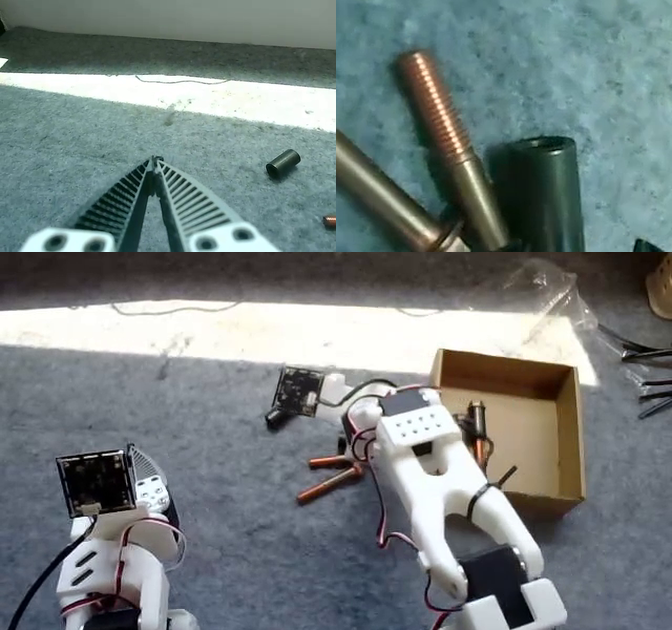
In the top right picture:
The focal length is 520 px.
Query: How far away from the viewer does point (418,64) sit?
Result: 13.2 centimetres
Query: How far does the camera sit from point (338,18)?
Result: 13.3 centimetres
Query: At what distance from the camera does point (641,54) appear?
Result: 14.7 centimetres
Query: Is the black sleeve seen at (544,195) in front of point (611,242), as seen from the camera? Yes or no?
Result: yes
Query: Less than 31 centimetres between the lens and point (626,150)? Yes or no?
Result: yes
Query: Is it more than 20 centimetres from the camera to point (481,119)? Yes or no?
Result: no
